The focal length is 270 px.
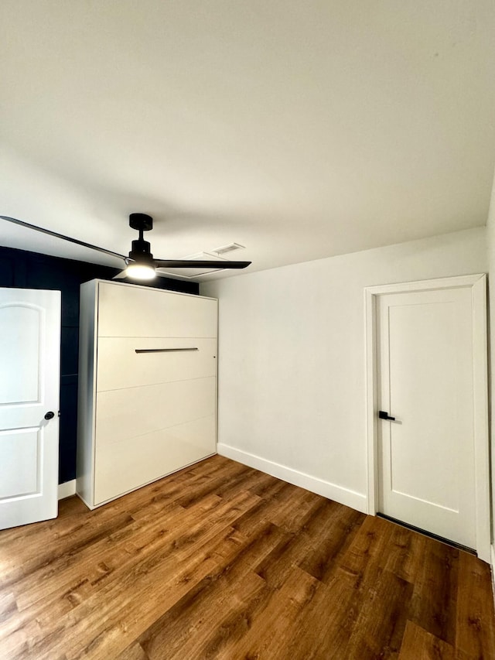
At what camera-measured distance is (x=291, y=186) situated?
1.49m

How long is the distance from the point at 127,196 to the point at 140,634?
98.7 inches

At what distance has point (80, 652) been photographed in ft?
4.61

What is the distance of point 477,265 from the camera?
204cm

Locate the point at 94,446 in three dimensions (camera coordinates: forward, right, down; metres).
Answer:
(2.61, -1.49, 1.13)

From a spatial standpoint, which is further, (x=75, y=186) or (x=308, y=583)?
(x=308, y=583)

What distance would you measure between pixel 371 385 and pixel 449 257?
125 centimetres

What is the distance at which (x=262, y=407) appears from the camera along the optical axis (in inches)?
132

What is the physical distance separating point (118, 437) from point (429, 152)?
3.30 m

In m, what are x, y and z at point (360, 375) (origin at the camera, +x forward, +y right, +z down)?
(2.58, 1.10, 0.44)

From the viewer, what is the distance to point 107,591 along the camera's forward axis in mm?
1757

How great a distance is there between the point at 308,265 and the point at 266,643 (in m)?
2.91

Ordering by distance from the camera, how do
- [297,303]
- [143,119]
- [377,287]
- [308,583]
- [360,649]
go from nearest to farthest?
[143,119] → [360,649] → [308,583] → [377,287] → [297,303]

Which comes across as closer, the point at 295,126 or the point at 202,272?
the point at 295,126

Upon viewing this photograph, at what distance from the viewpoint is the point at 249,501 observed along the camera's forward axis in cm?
272

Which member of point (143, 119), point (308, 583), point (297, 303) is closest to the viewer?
point (143, 119)

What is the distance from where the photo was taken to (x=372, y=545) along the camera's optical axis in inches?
84.7

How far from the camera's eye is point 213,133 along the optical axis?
1107 millimetres

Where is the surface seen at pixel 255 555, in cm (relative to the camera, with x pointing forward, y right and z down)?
(205, 6, 173)

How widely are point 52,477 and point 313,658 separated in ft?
8.18

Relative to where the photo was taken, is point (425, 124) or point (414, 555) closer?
point (425, 124)

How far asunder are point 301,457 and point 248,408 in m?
0.88

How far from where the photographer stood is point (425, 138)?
1.13m
